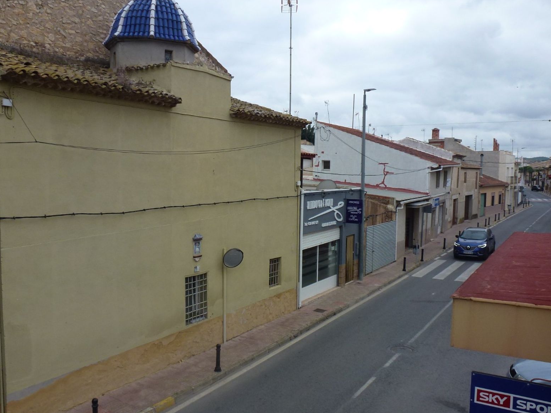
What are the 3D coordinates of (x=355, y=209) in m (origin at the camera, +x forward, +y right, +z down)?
(20.23, 3.26, 0.13)

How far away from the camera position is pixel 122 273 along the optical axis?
10.6 meters

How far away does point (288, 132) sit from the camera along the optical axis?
53.0 ft

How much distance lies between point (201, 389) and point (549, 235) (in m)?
8.55

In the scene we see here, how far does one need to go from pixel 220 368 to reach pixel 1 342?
16.3 ft

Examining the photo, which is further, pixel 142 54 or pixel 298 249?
pixel 298 249

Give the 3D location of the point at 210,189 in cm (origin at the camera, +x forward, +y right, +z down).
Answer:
(1292, -173, -45)

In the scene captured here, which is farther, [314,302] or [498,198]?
[498,198]

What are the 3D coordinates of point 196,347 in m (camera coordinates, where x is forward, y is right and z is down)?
(12.67, -2.07, 3.67)

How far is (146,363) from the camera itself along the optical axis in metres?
11.3

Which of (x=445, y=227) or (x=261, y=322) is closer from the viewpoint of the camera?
(x=261, y=322)

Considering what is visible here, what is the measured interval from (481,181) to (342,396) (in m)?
44.4

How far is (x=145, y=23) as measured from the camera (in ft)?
42.1

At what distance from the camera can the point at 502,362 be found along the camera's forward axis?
12432 millimetres

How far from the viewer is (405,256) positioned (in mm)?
27634

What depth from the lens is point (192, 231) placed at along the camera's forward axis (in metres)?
12.4

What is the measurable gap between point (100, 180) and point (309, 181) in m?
19.2

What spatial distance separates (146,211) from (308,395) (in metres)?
5.40

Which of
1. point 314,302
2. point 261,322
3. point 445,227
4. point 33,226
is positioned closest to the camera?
point 33,226

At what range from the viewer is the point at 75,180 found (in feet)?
31.4

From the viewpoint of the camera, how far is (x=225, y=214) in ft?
44.4

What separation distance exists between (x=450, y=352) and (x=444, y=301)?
5.48 metres

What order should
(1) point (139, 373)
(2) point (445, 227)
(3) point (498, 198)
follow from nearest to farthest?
(1) point (139, 373), (2) point (445, 227), (3) point (498, 198)
